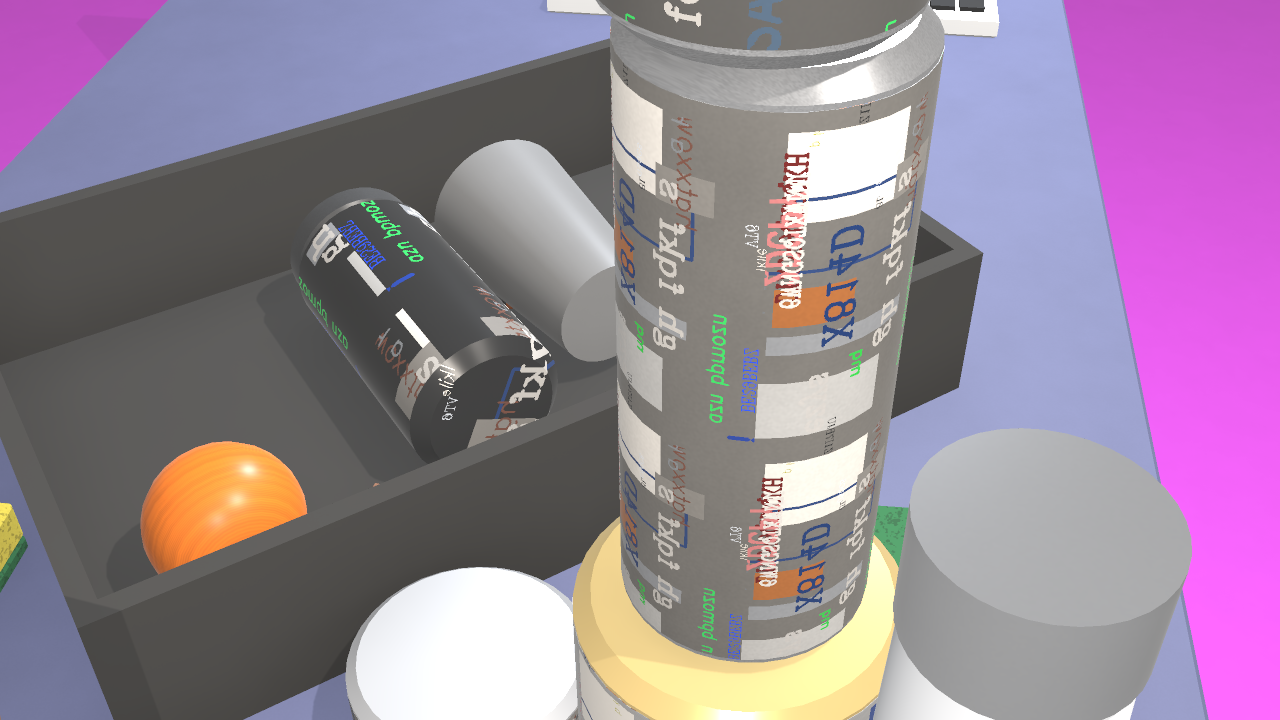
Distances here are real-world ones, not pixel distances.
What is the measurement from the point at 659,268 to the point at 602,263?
37.2 centimetres

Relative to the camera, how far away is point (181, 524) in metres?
0.49

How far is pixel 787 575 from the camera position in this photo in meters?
0.26

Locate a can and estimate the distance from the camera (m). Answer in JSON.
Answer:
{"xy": [761, 330], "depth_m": 0.225}

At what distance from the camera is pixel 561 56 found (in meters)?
0.73

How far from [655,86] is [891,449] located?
1.368 ft

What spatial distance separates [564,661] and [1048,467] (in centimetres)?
33.2

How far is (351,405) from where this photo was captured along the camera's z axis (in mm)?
622

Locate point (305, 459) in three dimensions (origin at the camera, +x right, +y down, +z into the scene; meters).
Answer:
(-0.144, 0.043, 0.594)

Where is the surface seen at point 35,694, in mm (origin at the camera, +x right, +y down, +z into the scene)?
(-220, 122, 502)

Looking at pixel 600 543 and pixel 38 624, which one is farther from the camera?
pixel 38 624

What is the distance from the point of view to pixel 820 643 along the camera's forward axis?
281mm

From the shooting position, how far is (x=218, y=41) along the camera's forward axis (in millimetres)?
913

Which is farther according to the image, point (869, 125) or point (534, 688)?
point (534, 688)

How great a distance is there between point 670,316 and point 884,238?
0.123 ft

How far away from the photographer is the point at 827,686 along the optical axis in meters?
0.28

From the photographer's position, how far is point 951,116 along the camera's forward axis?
82.9 cm

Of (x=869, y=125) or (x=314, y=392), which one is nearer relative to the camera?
(x=869, y=125)

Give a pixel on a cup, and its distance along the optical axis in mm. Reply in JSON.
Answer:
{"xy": [535, 243], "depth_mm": 613}
